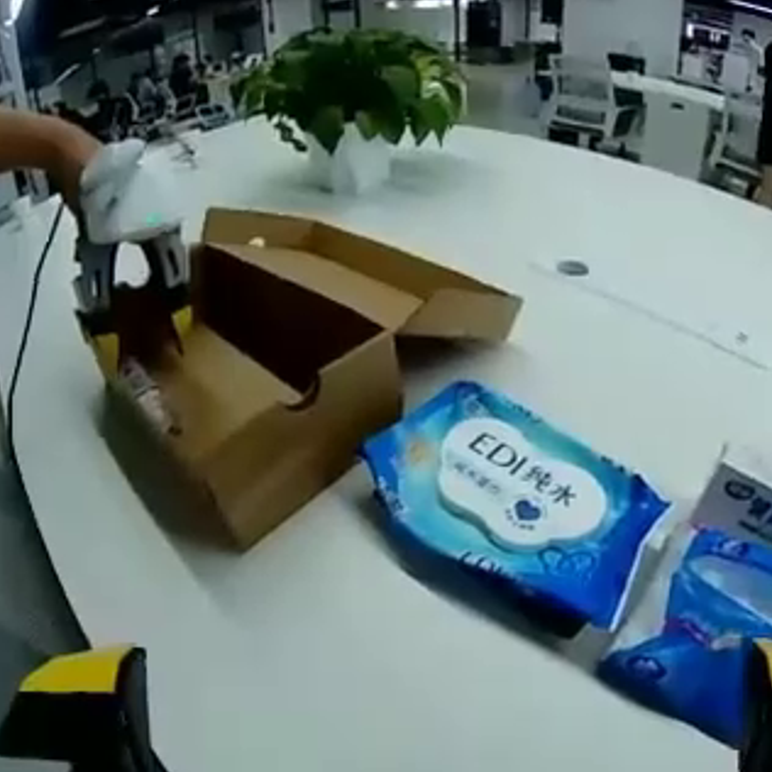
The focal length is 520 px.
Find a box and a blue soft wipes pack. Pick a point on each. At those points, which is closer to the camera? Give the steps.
Box: at (751, 499), depth ≈ 27.3 cm
Blue soft wipes pack: at (480, 480), depth ≈ 30.7 cm
Depths: 27.3 < 30.7
Closer: box
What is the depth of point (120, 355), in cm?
45.0
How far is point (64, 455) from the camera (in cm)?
38.1
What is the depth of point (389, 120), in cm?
69.2
